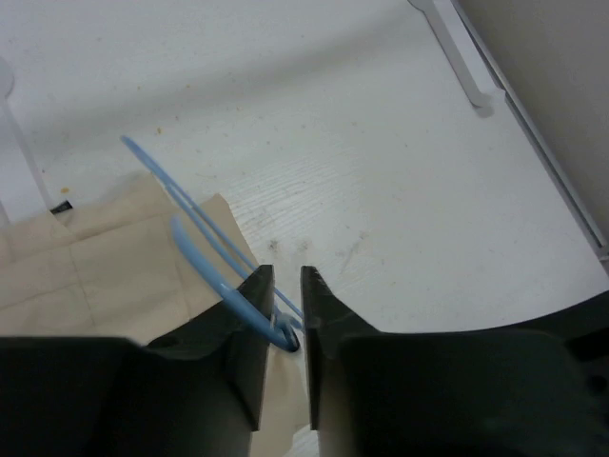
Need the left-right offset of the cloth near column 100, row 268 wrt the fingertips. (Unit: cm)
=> left 14.8 cm
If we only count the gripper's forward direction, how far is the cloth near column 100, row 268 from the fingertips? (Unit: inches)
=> 2.8 in
